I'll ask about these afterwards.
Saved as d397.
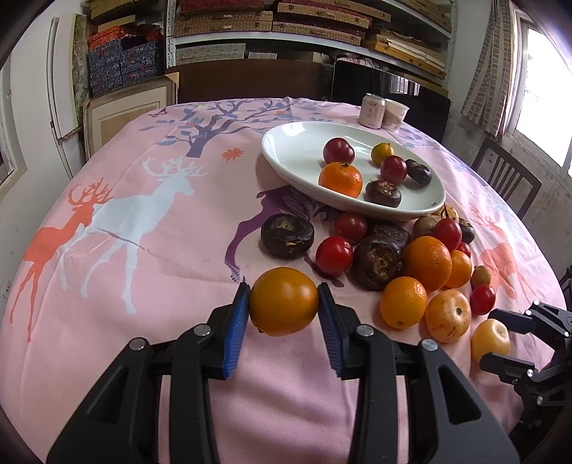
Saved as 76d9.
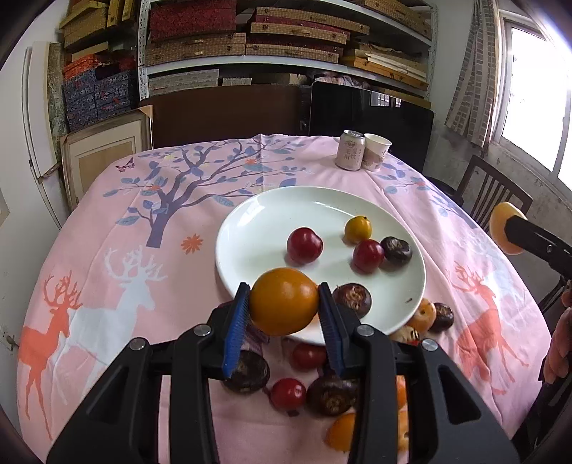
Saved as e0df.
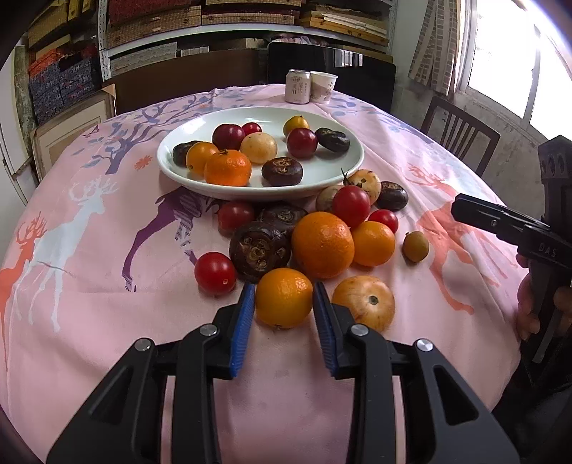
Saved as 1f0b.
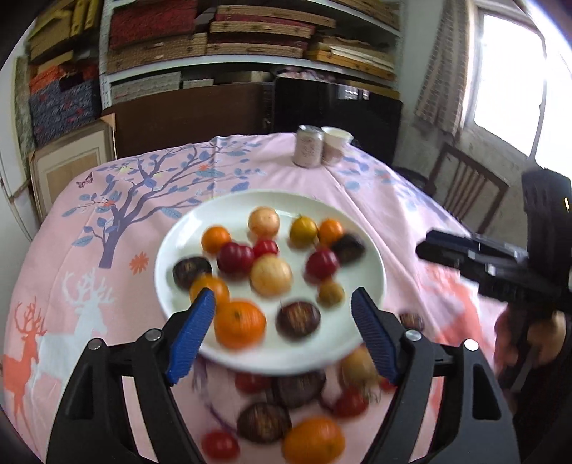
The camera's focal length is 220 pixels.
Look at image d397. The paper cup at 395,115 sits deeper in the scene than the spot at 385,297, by 33cm.
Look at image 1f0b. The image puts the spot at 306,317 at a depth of 19cm.
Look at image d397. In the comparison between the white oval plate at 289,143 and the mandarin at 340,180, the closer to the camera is the mandarin.
